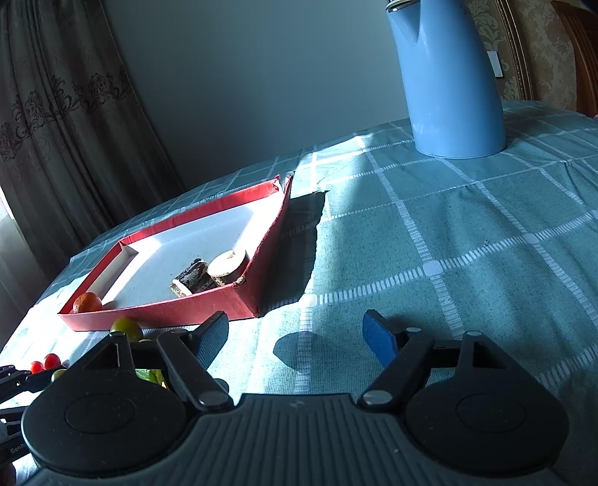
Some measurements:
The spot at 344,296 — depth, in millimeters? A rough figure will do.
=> 191 mm.
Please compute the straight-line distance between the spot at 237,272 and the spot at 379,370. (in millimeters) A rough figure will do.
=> 124 mm.
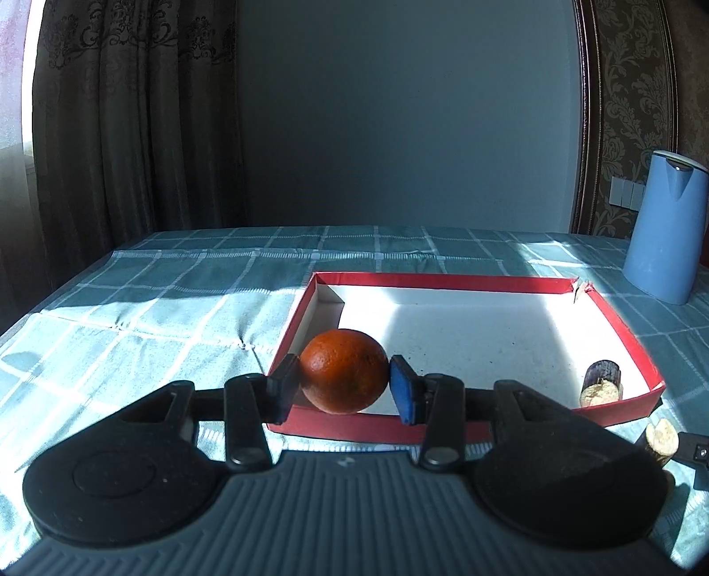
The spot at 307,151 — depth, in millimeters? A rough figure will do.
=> 1149 mm.
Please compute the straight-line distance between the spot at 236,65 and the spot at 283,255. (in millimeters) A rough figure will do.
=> 1063 mm.
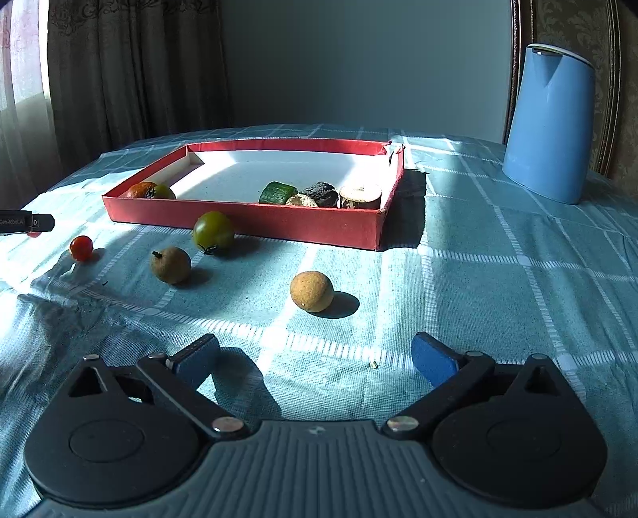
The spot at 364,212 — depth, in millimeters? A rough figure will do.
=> 212 mm.
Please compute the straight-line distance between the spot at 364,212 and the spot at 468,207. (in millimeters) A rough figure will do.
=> 148 mm.
